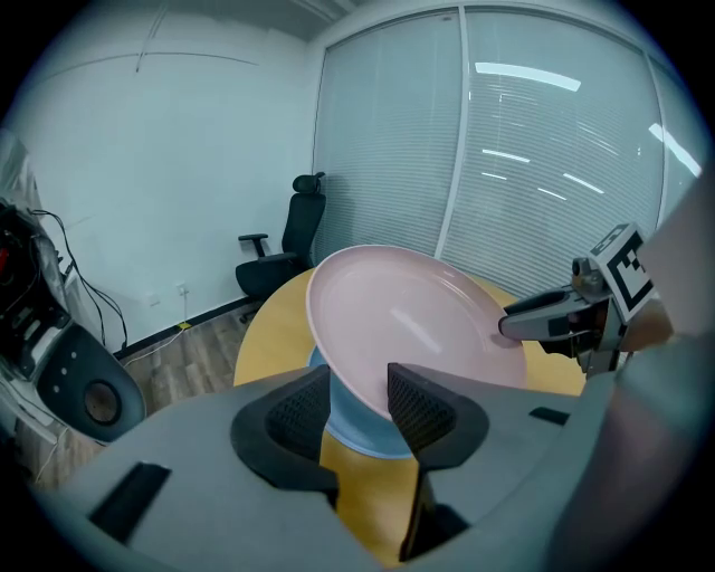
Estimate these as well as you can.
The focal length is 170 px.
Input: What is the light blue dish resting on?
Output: The yellow table
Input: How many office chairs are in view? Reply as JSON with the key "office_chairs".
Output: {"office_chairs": 1}
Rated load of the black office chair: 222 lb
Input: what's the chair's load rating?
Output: The black office chair is rated for 222 lb.
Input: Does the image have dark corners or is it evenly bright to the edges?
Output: The corners are black from the round fisheye view, while the middle is well lit.
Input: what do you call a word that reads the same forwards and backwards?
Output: A palindrome
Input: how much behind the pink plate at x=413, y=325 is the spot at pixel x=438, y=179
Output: 60.3 centimeters.
